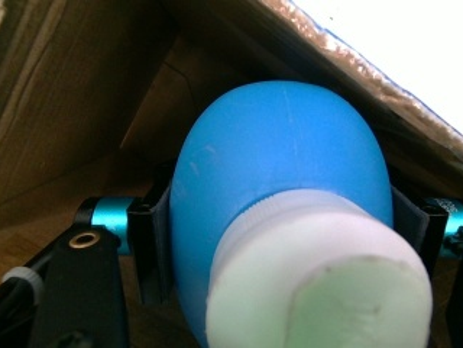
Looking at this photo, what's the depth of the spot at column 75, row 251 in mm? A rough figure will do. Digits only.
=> 71
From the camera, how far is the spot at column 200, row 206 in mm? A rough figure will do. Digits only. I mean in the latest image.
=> 82
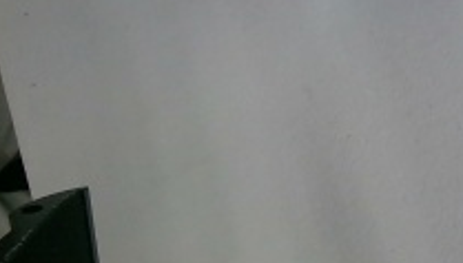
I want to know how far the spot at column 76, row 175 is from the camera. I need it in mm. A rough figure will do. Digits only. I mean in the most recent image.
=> 263
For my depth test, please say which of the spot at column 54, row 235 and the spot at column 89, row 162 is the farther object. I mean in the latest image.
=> spot at column 89, row 162
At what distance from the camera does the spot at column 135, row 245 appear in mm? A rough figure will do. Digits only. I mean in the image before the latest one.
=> 83
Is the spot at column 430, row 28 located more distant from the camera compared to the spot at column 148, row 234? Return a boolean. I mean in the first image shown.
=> true
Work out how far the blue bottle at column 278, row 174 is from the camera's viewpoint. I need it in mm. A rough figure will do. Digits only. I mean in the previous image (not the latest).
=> 77
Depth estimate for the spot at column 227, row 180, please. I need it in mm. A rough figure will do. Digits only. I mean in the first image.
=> 79
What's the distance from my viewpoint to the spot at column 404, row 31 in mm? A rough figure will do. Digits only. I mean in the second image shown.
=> 247
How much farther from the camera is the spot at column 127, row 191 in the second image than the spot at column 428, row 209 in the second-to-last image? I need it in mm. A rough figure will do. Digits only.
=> 174
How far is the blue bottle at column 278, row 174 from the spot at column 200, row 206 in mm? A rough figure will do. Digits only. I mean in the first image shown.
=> 22
